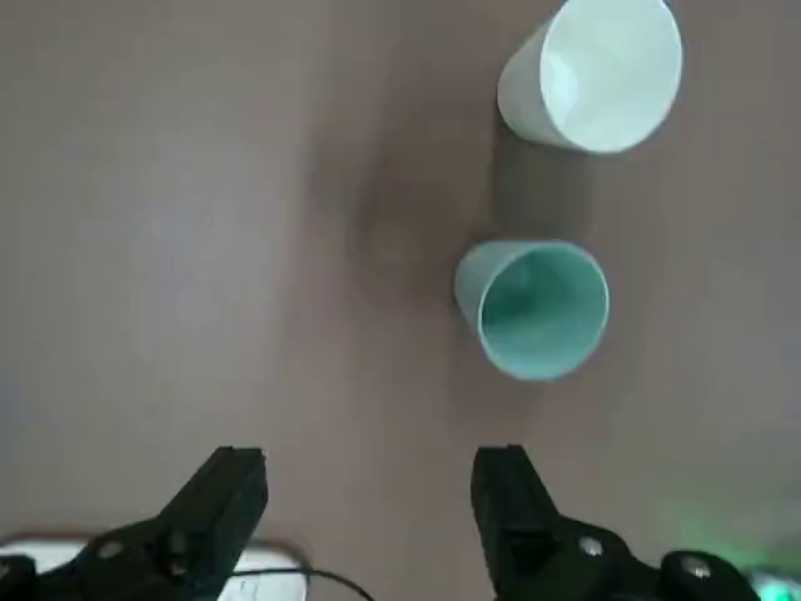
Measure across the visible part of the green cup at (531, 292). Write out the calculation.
True size ≈ 7.7 cm
Edges: (531, 241), (531, 380)
Size in the image = 380 - 241 = 139 px
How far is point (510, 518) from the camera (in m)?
0.101
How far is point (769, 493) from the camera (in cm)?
44.6
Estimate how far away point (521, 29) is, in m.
0.301
